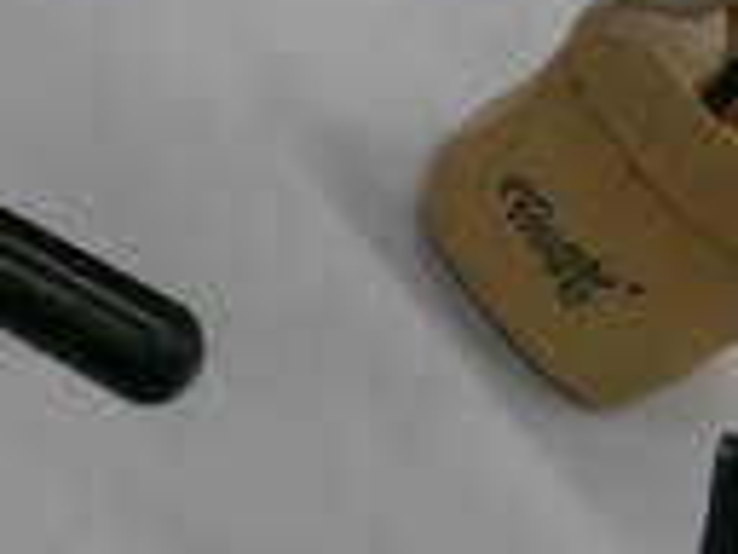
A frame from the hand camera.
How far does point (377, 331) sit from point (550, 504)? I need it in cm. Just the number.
5.5

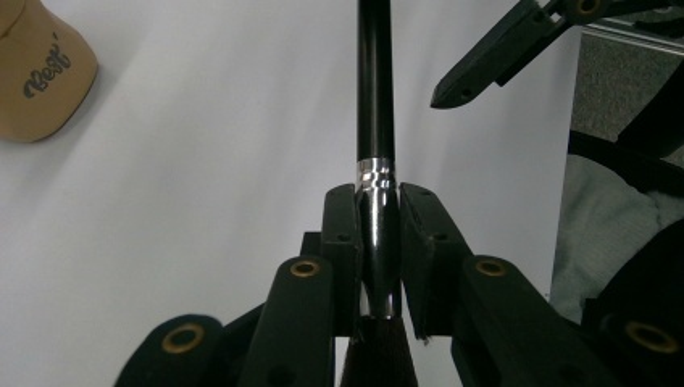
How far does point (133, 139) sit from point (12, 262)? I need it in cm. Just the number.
9.3

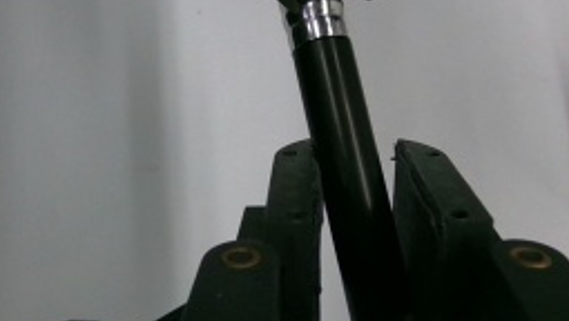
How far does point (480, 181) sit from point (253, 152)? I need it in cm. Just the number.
11.4

